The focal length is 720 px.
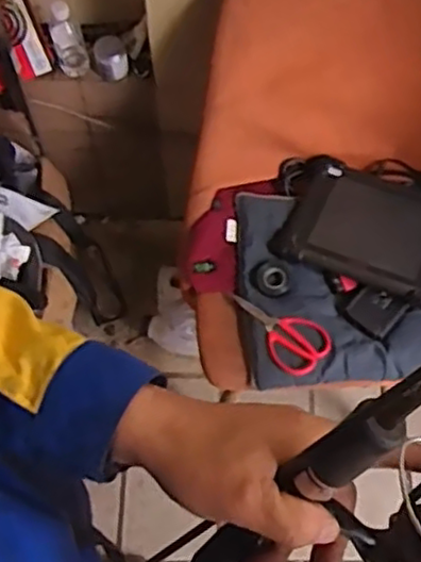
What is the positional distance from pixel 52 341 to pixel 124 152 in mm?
1373

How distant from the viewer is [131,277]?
197.5 centimetres

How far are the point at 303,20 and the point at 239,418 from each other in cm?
99.2

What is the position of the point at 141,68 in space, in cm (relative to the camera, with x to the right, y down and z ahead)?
(-13.7, -42.4, 153.3)

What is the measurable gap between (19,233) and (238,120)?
0.442 meters

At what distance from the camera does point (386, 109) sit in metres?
1.299

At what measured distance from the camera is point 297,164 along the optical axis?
4.544ft

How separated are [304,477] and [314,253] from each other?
3.057 feet

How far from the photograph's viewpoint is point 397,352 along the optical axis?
1.236 m

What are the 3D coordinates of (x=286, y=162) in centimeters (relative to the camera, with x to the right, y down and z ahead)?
(14.3, -21.6, 137.0)

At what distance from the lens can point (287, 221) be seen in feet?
4.379

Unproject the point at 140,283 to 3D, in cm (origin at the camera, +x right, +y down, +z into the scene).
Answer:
(-18.6, 1.4, 198.3)

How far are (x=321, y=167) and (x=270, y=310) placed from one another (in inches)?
11.56

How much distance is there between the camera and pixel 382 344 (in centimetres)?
123.9

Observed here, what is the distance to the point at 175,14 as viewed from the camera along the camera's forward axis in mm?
1338

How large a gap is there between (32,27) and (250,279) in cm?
68.7

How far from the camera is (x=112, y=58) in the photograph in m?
1.461

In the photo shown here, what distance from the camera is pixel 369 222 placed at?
127.8 centimetres
